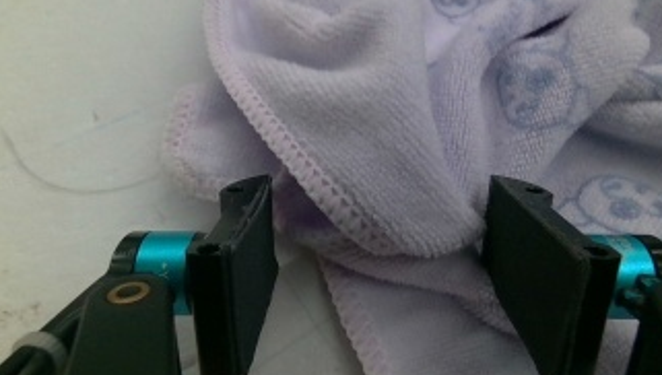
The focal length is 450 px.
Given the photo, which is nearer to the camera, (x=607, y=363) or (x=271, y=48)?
(x=607, y=363)

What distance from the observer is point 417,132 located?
0.288 ft

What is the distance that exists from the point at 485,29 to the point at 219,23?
70 mm

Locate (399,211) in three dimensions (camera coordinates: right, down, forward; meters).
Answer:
(0.013, 0.005, 0.086)

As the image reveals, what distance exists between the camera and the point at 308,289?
9.8 centimetres

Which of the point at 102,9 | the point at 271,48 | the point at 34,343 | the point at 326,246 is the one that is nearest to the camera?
the point at 34,343

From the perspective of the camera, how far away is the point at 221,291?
0.220ft

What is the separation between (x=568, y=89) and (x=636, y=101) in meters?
0.021

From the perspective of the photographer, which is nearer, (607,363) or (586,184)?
(607,363)

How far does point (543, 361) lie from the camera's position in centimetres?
7.4

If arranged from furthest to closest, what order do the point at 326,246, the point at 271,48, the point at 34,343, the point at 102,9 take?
the point at 102,9, the point at 271,48, the point at 326,246, the point at 34,343

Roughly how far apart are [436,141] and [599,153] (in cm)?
5.6

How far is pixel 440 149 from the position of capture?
9.0cm

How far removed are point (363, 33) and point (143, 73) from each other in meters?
0.078

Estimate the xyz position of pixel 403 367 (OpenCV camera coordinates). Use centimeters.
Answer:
(1.3, 3.4, 8.3)

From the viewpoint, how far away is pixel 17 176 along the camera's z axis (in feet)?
0.387

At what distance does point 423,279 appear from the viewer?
0.295ft

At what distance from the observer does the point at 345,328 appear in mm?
96

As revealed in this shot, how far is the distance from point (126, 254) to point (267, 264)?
0.080 ft

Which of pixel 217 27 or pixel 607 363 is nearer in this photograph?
pixel 607 363

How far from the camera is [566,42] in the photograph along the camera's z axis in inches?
4.47

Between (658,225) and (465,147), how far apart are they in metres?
0.049

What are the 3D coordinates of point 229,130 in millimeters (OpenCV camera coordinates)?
(-24, -13, 106)
